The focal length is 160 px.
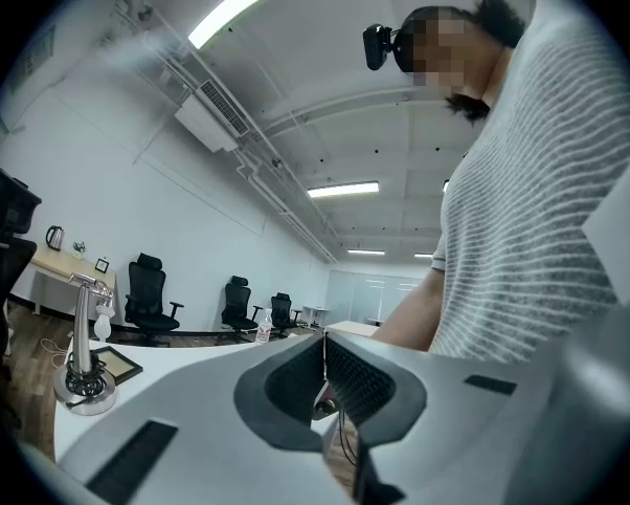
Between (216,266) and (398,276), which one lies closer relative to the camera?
(216,266)

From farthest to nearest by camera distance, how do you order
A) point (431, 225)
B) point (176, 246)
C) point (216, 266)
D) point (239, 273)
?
point (431, 225) > point (239, 273) > point (216, 266) > point (176, 246)

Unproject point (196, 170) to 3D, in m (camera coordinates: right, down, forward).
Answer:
(-1.920, -1.317, 2.052)

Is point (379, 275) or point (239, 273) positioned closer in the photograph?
point (239, 273)

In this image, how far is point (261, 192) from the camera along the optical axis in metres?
2.767

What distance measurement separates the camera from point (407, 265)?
4.911 metres

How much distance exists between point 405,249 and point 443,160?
3.563 metres

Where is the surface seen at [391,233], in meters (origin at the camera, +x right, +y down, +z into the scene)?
(2.553, -0.650, 4.890)

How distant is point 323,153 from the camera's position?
8.650ft

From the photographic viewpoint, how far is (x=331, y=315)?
5476 millimetres

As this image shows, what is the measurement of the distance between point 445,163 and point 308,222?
3.609 meters

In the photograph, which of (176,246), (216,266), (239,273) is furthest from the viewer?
(239,273)

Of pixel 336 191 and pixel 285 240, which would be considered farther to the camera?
pixel 285 240

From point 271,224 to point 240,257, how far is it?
3.668 ft

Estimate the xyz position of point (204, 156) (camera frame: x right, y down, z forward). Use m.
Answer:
(-1.873, -1.609, 2.133)

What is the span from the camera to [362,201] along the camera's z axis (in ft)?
12.383

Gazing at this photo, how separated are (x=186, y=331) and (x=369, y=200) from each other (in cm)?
457.0

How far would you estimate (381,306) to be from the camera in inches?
191.99

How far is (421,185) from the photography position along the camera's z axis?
274.7 centimetres

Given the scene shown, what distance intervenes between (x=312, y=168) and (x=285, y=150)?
66.0 cm

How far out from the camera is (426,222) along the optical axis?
12.820 feet

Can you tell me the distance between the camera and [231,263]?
279.1cm

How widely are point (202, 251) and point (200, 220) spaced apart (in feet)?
1.675
